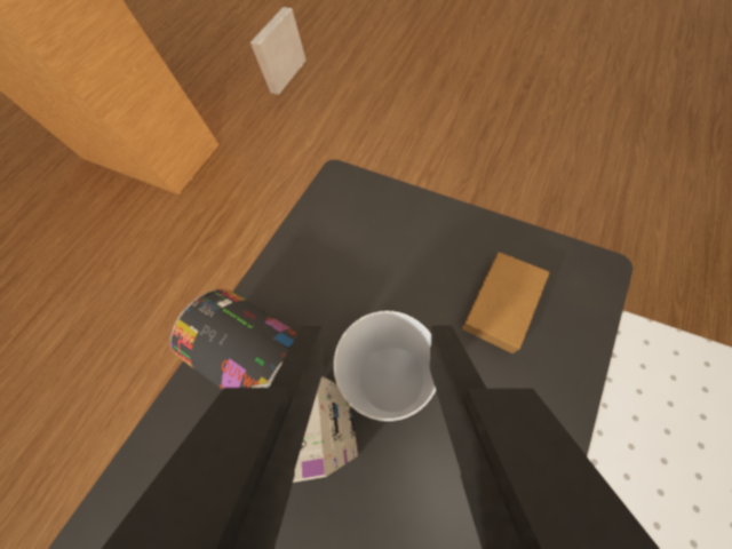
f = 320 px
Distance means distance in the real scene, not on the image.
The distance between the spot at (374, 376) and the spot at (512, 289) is 0.154 m.
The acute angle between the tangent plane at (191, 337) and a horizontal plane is 23 deg.
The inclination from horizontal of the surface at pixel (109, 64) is 90 deg.
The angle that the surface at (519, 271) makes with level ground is 0 deg.
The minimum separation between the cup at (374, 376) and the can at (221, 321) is 0.035 m.
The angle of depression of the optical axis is 64 deg.
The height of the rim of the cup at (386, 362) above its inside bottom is 0.085 m.
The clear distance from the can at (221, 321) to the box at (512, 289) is 0.138 m.
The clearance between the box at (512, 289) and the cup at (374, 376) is 0.052 m.
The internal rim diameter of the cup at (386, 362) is 0.071 m.
